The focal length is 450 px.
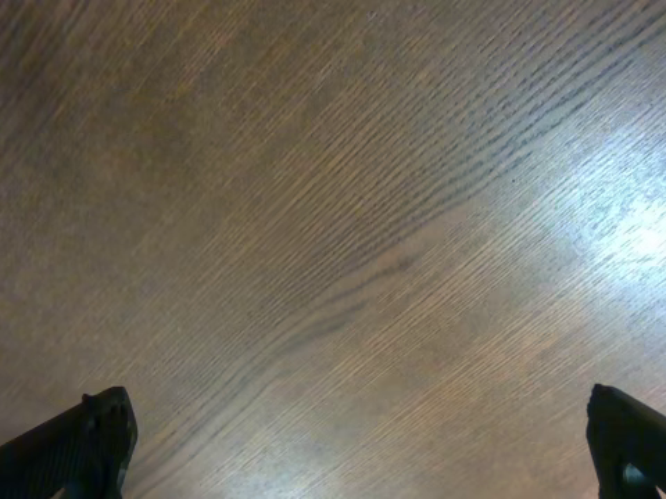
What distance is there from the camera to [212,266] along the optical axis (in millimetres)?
236

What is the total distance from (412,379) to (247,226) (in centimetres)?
12.9

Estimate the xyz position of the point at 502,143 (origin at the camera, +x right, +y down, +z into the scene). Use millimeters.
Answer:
(80, -50, 208)

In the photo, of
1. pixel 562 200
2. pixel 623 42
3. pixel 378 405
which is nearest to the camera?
pixel 623 42

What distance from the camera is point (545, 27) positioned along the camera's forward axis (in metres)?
0.188

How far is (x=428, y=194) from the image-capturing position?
21.8cm

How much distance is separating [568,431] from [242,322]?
8.37 inches

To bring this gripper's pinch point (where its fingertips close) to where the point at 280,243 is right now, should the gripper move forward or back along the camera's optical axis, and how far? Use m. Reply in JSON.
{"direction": "forward", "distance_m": 0.135}

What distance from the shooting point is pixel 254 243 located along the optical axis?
0.230 metres

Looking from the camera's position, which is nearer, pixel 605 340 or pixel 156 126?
pixel 156 126

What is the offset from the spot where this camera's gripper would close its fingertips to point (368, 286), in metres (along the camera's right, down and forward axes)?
(0.015, -0.015, 0.143)

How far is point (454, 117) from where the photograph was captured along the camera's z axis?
0.667ft

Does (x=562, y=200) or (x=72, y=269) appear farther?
(x=72, y=269)

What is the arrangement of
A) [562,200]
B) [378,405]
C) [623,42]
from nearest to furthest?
1. [623,42]
2. [562,200]
3. [378,405]

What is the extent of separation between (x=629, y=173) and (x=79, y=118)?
26.0 centimetres

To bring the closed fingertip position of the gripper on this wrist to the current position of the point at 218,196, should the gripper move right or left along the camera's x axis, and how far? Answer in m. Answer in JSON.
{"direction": "left", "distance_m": 0.059}

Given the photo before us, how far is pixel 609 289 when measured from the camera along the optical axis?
236mm

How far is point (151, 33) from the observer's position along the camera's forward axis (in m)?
0.194

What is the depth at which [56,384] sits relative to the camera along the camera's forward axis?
0.267 metres

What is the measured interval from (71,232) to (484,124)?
0.685ft

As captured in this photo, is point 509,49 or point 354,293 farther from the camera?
point 354,293

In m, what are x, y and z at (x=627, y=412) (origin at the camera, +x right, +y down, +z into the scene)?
(0.053, 0.029, 0.078)

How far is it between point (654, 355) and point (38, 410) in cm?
36.6

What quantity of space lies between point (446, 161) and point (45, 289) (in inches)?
8.56

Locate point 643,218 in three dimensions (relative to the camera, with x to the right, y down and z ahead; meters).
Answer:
(0.157, -0.016, 0.220)

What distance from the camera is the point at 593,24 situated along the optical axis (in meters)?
0.187

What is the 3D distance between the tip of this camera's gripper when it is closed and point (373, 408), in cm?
18.7
